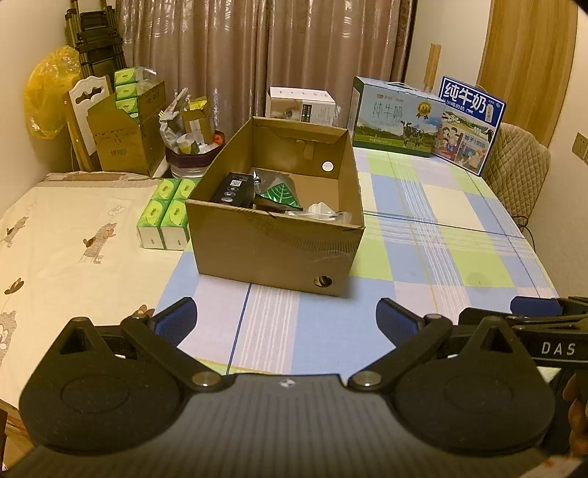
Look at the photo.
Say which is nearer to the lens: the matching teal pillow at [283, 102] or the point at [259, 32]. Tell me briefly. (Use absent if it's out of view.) absent
Let me know the depth of the cardboard box at [279, 235]. Tell me briefly. (Use absent if it's out of view.) That's 317 millimeters.
